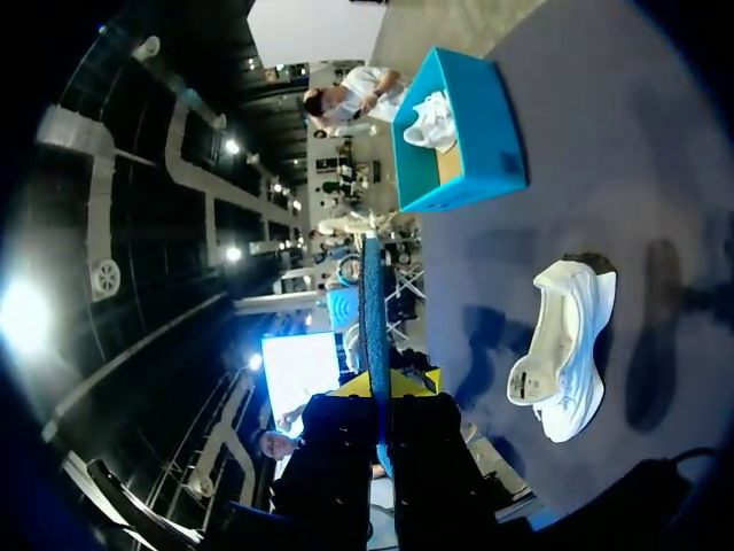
Input: Check which of the spot at pixel column 541, row 326 and the spot at pixel column 424, row 114 is farther from the camera. Answer in JSON.
Output: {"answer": "spot at pixel column 424, row 114"}
Input: Check which of the spot at pixel column 344, row 246 and the spot at pixel column 307, row 289 is farther from the camera. Answer in JSON.
Output: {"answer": "spot at pixel column 307, row 289"}
Input: Check which of the spot at pixel column 189, row 265 and the spot at pixel column 254, row 373 is farther from the camera. Answer in JSON.
Output: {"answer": "spot at pixel column 254, row 373"}
Input: Give me the range from the camera to the spot at pixel column 326, row 169. Measure in centimetres. Answer in JSON.
Output: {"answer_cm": 649}
Input: Could you work out the distance between the spot at pixel column 424, row 114 and the spot at pixel column 344, row 246? Measure in centimetres. Answer in JSON.
Output: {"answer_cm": 313}
